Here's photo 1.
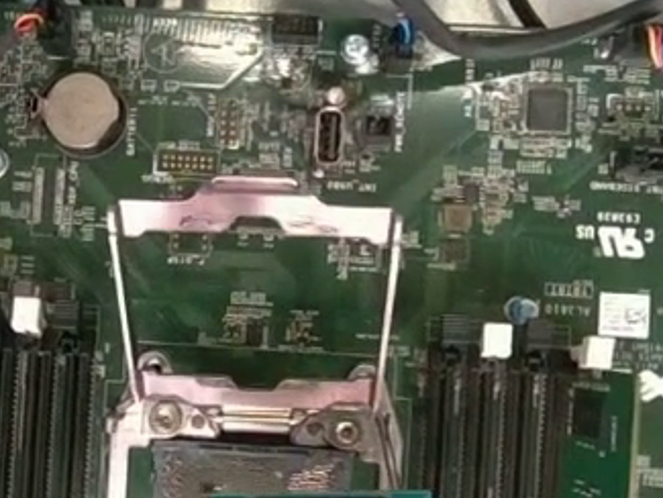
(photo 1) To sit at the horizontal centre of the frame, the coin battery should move right.
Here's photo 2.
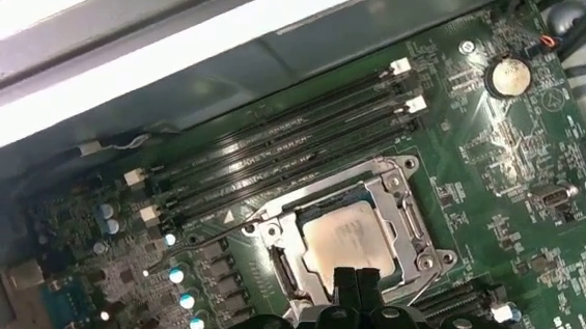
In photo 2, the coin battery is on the right.
